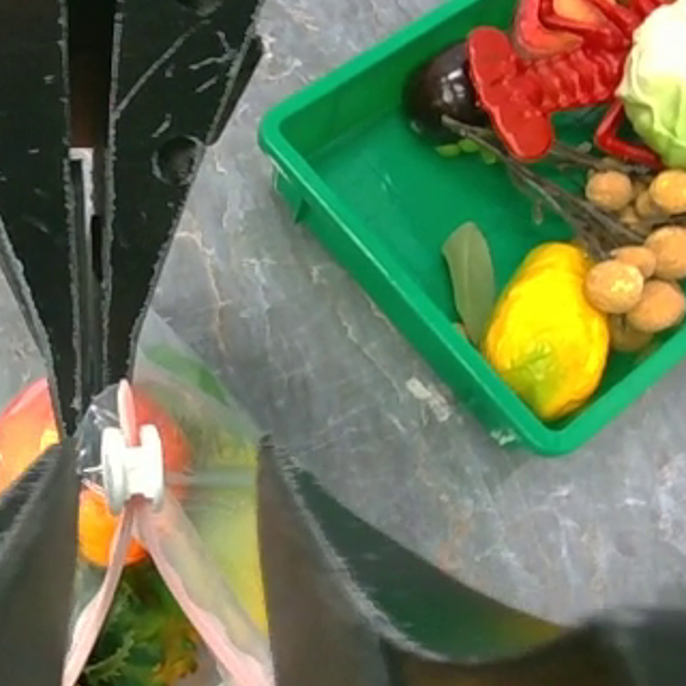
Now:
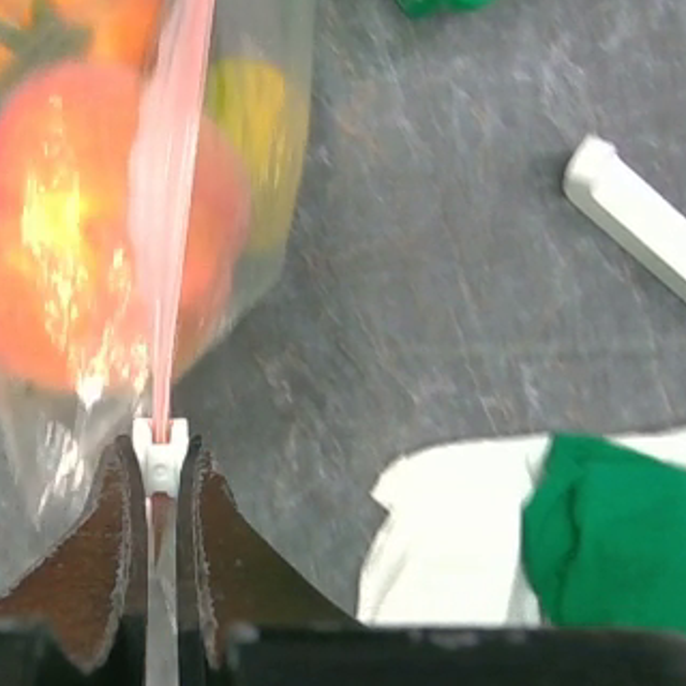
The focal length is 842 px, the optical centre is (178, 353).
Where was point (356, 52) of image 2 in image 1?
[451, 484]
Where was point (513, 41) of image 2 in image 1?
[620, 466]
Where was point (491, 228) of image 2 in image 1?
hidden
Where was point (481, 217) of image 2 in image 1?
hidden
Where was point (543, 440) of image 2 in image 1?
out of view
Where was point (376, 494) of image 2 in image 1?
out of view
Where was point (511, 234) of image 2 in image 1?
hidden
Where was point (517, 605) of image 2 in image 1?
out of view
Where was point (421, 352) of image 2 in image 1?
out of view
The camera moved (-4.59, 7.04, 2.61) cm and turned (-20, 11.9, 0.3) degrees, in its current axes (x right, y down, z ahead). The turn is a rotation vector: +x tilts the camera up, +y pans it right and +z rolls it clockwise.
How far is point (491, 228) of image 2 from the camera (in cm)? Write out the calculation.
Same point in image 1: hidden, so can't triangulate
Depth by eye: about 48.2 cm
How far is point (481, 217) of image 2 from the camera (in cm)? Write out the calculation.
Same point in image 1: hidden, so can't triangulate
Depth by eye: about 48.0 cm
